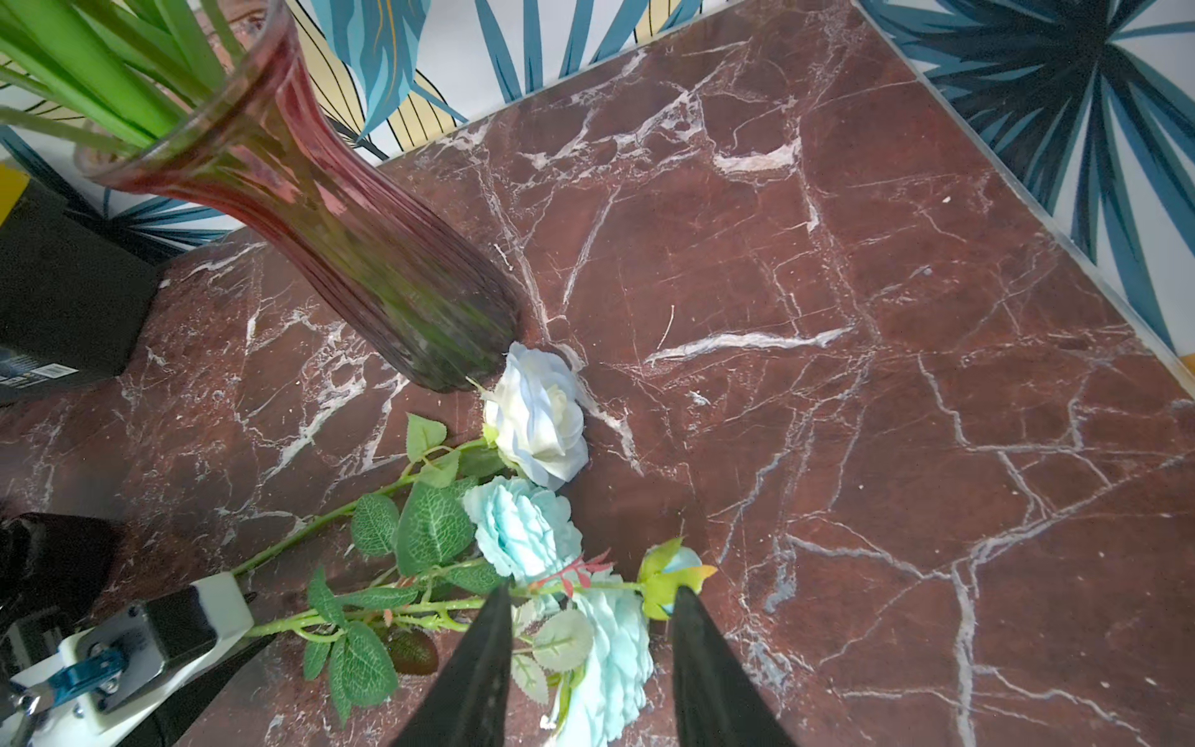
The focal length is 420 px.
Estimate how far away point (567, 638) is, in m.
0.189
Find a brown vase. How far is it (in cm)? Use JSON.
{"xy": [255, 159], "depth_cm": 16.4}
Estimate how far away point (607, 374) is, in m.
0.304
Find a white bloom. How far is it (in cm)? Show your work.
Position in the image: (533, 411)
Opposite edges: (493, 391), (583, 439)
Span in the image = sqrt((583 - 493)**2 + (439 - 391)**2) = 102 px
Physical span ~ 6.0 cm
Depth = focal length * physical span / span in the image = 420 * 6.0 / 102 = 24.7 cm
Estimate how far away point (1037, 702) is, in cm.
18.4
